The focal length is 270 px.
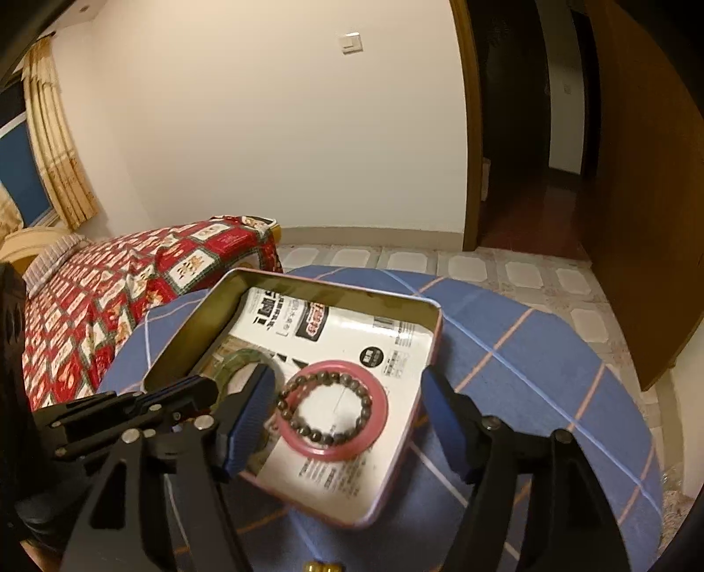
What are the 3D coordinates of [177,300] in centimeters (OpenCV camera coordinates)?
(-22.0, 0.1, 31.1)

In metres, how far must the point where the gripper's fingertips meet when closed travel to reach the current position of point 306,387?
0.08

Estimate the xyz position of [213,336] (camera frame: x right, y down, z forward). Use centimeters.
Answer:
(-13.0, 3.6, 24.6)

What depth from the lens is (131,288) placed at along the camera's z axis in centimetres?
36.5

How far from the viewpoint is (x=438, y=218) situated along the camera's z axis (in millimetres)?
1234

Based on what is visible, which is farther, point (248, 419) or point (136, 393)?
point (136, 393)

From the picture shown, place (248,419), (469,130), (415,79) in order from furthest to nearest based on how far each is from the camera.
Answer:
(469,130) → (415,79) → (248,419)

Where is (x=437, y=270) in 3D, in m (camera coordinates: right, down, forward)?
(0.445, -0.140, 1.221)

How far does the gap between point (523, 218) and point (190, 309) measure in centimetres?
189.6

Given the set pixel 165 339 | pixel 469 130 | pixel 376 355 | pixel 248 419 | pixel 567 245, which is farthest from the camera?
pixel 567 245

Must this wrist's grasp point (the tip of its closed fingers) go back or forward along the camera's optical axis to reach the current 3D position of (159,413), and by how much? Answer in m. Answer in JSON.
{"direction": "back", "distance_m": 0.027}

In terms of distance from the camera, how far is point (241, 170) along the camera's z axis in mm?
1330

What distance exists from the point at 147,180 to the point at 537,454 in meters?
2.39

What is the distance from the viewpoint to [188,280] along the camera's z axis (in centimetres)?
37.1

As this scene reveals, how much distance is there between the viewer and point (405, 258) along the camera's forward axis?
1336 mm

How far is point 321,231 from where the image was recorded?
1494mm

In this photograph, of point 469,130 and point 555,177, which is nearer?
point 469,130

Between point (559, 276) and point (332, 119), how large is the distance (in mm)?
1327

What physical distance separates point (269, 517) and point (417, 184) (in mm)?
1285

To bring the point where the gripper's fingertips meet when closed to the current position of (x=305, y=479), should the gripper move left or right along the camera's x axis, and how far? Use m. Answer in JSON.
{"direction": "left", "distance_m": 0.026}

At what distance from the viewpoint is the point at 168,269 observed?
0.40 metres

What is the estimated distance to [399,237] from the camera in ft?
4.51

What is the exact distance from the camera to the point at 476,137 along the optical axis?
0.89 metres

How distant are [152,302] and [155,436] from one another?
361 millimetres

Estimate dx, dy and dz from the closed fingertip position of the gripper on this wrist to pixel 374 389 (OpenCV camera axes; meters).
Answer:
(0.020, 0.026, 0.053)

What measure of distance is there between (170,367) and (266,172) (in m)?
1.36

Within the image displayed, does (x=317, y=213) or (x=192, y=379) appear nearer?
(x=192, y=379)
